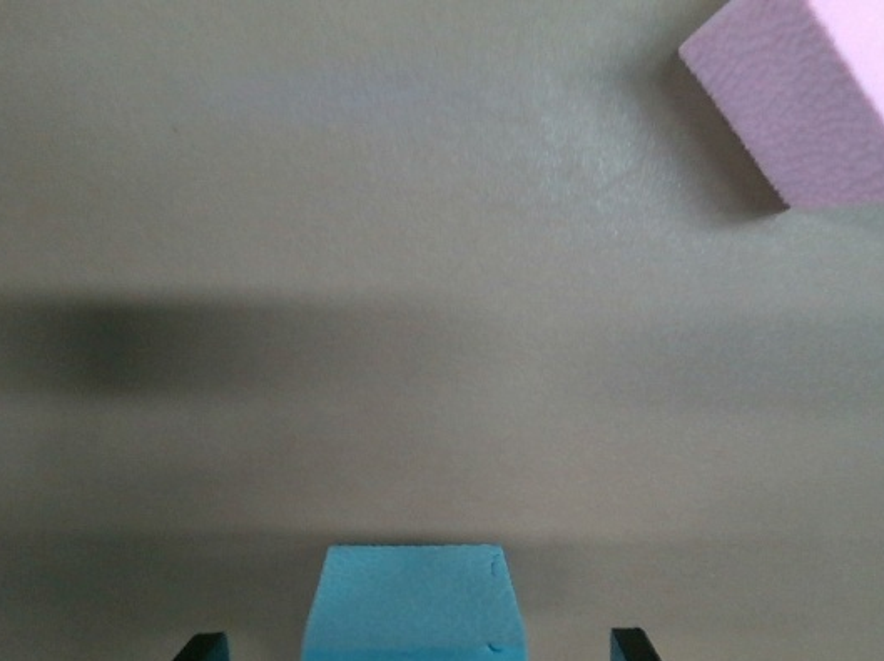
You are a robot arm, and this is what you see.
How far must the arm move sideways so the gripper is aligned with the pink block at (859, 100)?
That's 9.2cm to the right.

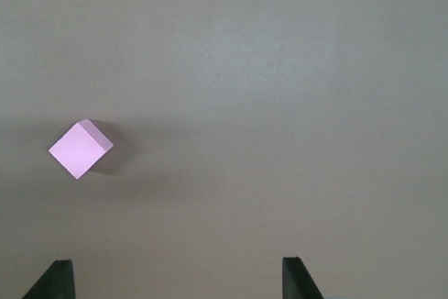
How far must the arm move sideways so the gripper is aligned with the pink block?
That's 15.9cm to the left.

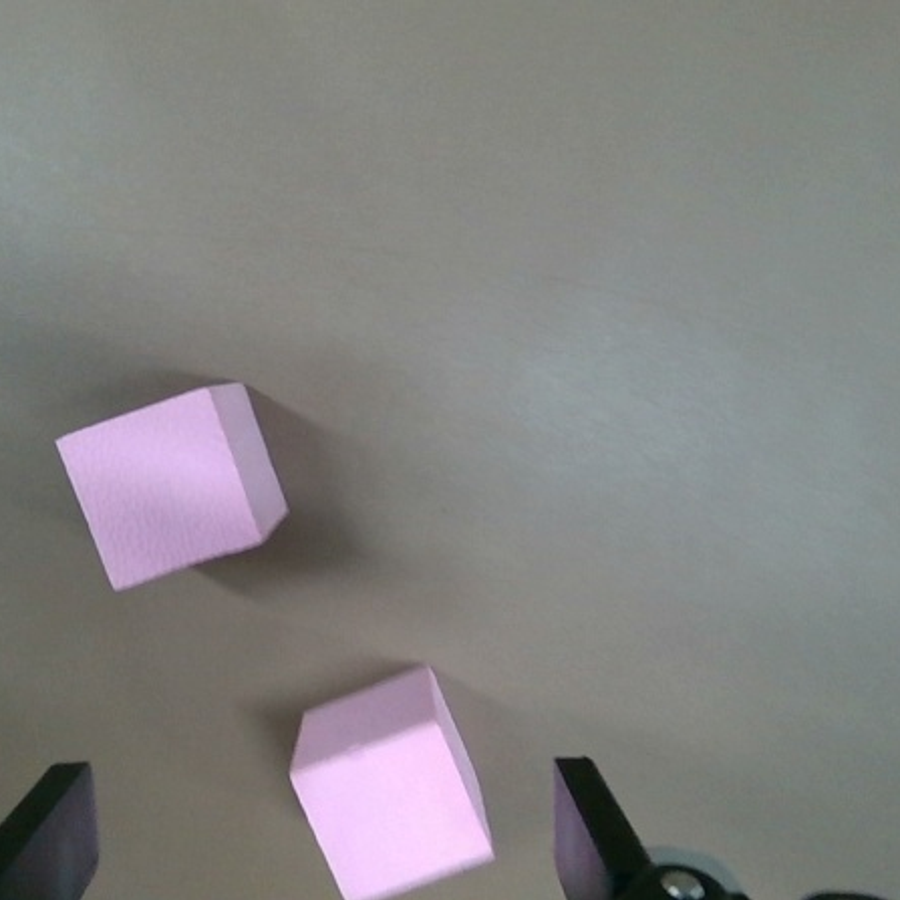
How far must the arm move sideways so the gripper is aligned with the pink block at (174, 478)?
That's 5.9cm to the left.

